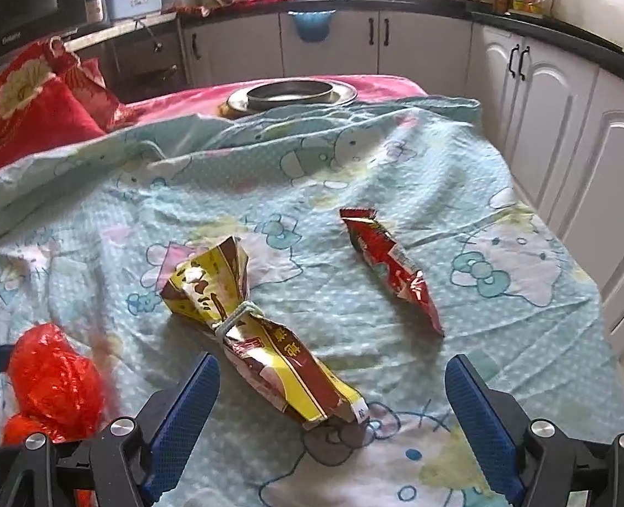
Question: Tell me the distance from the camera to the spot at pixel 405,218. In millimeters, please.
Answer: It's roughly 250 mm from the lens.

Question: Which of the spot at pixel 211,145 and the spot at pixel 606,181 is at the front, depth-wise?
Answer: The spot at pixel 211,145 sits closer.

Question: I want the depth gap: how far behind the spot at pixel 293,286 is the spot at pixel 126,181 in millimeters?
Answer: The gap is 114 mm.

Question: Depth check: which is nearer the camera, the spot at pixel 519,450 or the spot at pixel 503,193?
Answer: It's the spot at pixel 519,450.

Question: Could you work out the distance between the spot at pixel 405,218 and the spot at pixel 519,450 in millimeters?
Answer: Around 205 mm.

Question: Give an estimate of the distance between the spot at pixel 211,145 and the spot at pixel 126,181. In millimeters, please.
Answer: About 103 mm, straight-line.

